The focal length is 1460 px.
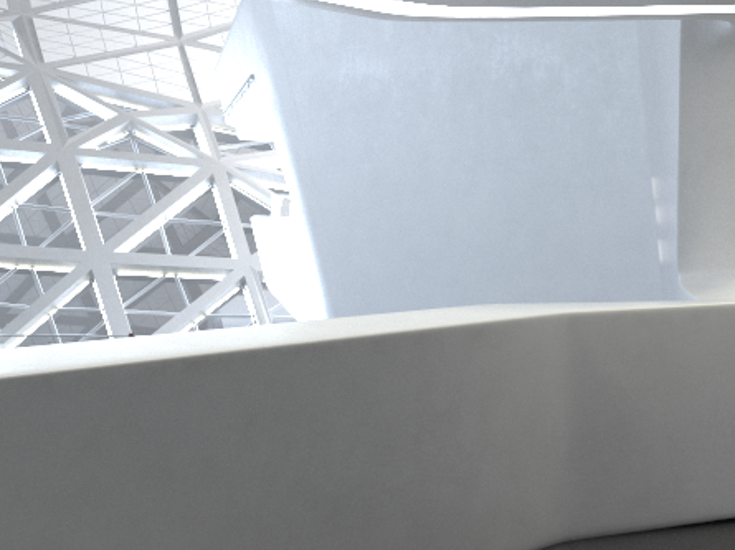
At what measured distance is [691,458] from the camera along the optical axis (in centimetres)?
1112

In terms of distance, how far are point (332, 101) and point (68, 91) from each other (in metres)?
31.7

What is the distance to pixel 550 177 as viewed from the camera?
17.4 metres

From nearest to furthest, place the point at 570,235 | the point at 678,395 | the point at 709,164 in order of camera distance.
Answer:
the point at 678,395, the point at 709,164, the point at 570,235

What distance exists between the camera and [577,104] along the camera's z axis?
1699 cm

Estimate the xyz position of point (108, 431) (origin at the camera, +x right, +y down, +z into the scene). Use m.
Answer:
(-1.22, 0.74, 7.02)

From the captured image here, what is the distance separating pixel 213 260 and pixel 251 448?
41972 millimetres

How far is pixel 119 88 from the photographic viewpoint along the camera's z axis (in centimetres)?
5163

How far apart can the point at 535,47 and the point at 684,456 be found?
774 centimetres

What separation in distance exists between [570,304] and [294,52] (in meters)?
12.4

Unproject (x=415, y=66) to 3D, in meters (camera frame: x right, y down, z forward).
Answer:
(0.65, -2.82, 19.82)

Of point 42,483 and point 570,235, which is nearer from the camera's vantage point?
point 42,483

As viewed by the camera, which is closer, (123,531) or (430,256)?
(123,531)

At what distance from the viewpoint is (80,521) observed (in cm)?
691

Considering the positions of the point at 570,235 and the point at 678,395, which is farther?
the point at 570,235

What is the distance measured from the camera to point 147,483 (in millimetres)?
7242

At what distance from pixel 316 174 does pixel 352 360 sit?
13787 mm

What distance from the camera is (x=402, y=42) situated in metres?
20.1

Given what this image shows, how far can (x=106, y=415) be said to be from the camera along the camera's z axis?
23.0 ft

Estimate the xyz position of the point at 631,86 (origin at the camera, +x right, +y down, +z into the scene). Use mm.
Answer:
(2951, -2103, 16194)

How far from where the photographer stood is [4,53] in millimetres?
51456

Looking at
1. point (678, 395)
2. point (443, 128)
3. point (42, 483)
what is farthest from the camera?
point (443, 128)

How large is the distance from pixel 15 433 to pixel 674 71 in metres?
7.88
